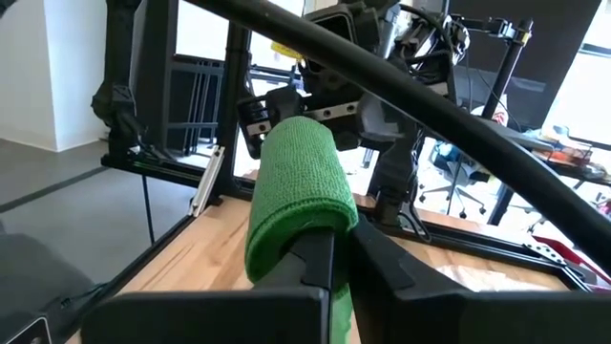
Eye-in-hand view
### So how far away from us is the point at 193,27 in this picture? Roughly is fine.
244 centimeters.

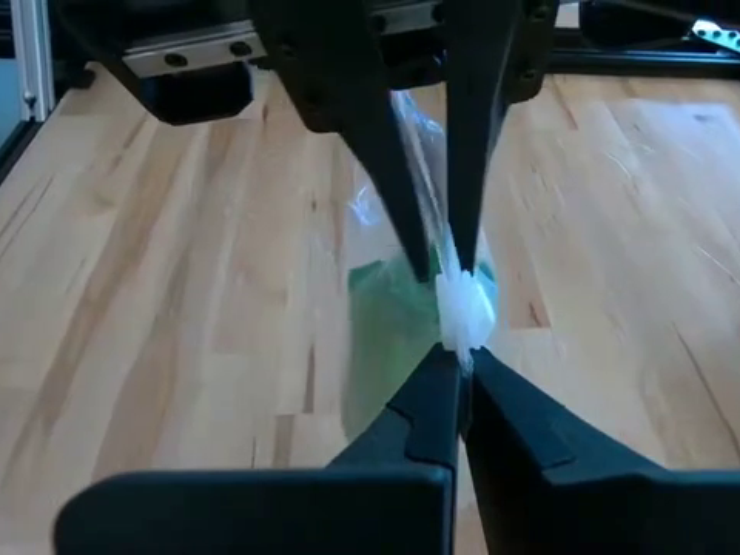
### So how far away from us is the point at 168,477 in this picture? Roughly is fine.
4 centimeters.

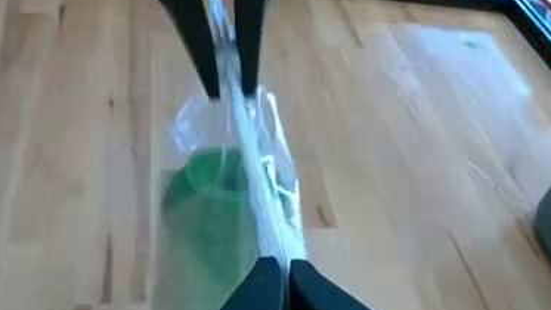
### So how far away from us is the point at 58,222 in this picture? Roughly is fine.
29 centimeters.

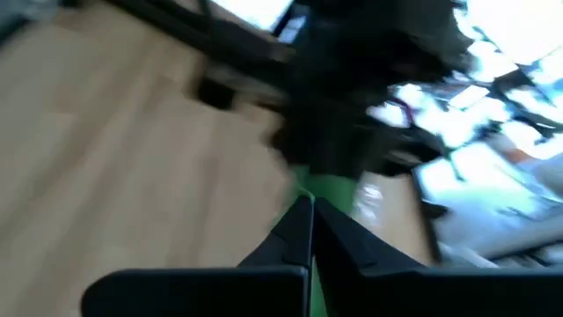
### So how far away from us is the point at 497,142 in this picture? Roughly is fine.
310 centimeters.

